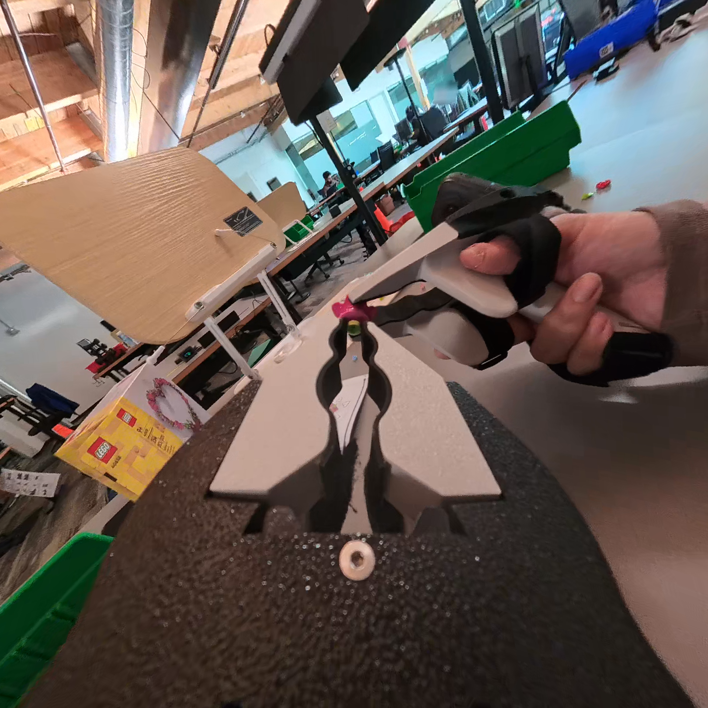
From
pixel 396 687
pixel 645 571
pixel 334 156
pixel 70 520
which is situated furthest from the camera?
pixel 70 520

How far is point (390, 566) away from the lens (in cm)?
4.9

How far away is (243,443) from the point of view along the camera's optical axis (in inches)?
2.92

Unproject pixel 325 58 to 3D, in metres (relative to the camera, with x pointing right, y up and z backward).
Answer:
(-0.046, 0.480, -0.483)

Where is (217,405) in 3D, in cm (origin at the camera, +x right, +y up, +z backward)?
(-25.9, -9.7, -56.4)

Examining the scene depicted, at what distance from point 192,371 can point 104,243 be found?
53.92 inches

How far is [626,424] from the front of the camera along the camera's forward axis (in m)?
0.179

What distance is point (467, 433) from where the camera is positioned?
3.05 inches

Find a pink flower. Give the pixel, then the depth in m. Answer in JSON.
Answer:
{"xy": [352, 311], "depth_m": 0.150}

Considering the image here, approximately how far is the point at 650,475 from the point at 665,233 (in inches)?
4.76

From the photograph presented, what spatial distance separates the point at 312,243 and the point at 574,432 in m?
1.871

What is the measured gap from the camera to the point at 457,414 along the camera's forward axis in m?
0.084

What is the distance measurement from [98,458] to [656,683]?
1.178ft

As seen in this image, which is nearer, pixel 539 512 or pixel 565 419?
pixel 539 512

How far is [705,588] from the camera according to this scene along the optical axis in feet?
0.395

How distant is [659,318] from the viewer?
0.145 m

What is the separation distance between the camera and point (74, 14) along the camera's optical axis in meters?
2.909

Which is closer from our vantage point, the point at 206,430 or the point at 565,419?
the point at 206,430

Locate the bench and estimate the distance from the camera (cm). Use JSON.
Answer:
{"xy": [632, 440], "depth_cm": 17.1}
